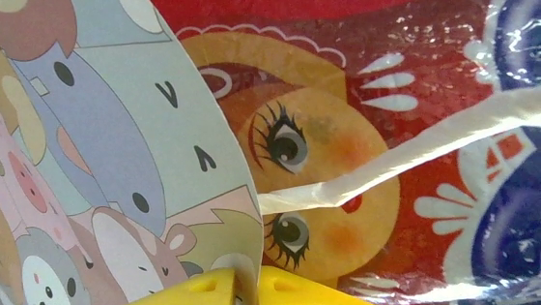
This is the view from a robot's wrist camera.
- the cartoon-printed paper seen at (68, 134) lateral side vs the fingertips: left
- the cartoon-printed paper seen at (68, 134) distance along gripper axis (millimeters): 30
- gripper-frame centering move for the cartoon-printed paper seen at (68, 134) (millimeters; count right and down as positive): (-50, -27)
